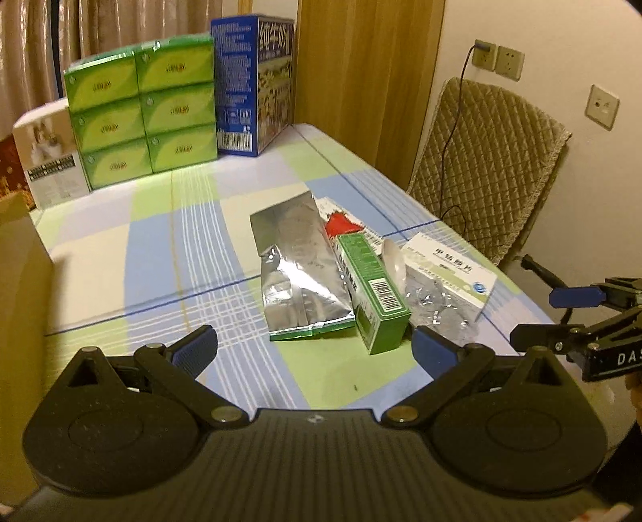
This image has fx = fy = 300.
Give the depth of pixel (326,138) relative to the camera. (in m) 0.659 m
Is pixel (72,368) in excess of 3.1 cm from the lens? Yes
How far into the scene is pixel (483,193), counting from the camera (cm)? 74.3 cm
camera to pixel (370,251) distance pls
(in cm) 29.5 cm
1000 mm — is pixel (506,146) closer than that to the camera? Yes
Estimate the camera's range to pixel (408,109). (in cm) 87.1 cm
